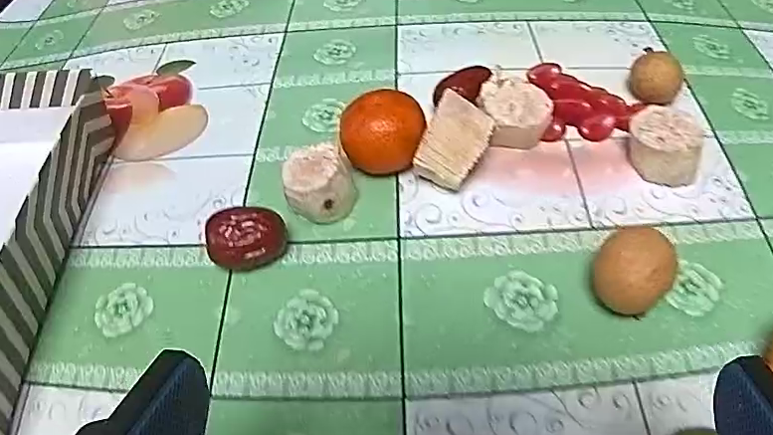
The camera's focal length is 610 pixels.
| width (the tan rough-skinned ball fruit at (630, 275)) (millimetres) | 28 |
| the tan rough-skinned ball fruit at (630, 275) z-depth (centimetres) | 17.9 |
